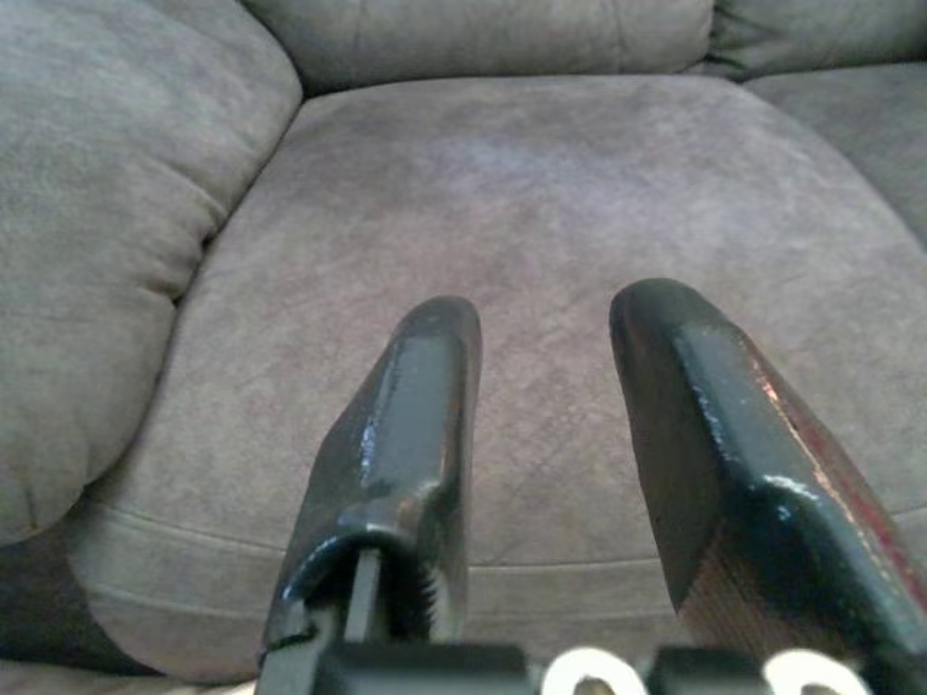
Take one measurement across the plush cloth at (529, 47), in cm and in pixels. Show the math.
Actual size ~ 44.1 cm
Endpoints: (286, 47), (707, 47)
Size in the image = 707 - 286 = 421 px
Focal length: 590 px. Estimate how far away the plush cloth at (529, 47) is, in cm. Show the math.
Distance from the camera = focal length * actual size / size in the image = 590 * 44.1 / 421 = 61.8 cm
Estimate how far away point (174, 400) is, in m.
0.298
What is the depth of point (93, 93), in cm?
34.1
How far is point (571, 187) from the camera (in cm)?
39.3
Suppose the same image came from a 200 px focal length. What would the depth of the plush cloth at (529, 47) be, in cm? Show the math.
Distance from the camera = focal length * actual size / size in the image = 200 * 44.1 / 421 = 21.0 cm
